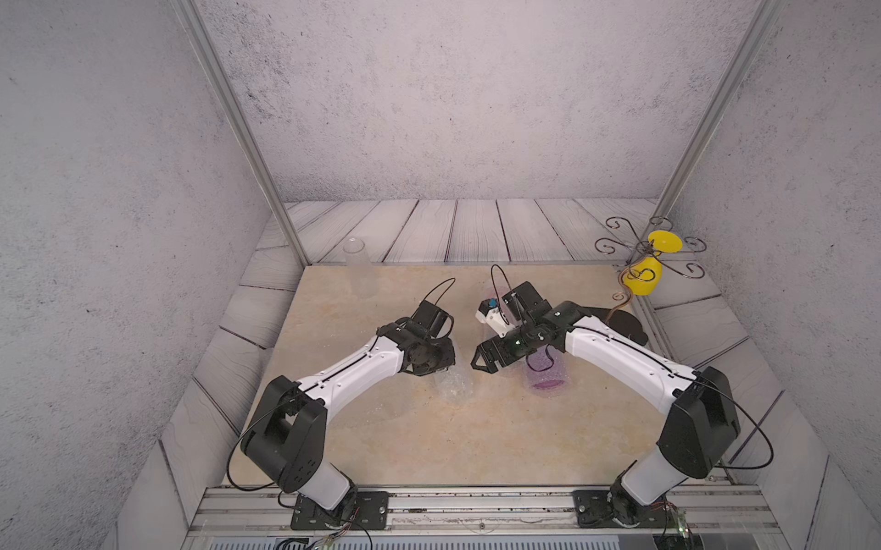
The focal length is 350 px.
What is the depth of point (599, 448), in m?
0.835
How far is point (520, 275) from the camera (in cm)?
121.3
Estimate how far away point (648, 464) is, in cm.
56.5
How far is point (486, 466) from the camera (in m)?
0.807
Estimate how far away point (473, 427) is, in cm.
86.6
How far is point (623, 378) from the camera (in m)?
0.520
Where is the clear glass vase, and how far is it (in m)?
(358, 261), 1.024 m
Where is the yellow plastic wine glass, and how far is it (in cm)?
(642, 279), 74.7 cm
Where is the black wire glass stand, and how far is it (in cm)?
(644, 257), 83.3 cm
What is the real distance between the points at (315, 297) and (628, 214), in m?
1.061
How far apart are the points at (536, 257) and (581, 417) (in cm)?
58.5
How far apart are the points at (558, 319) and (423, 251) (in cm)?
73.3
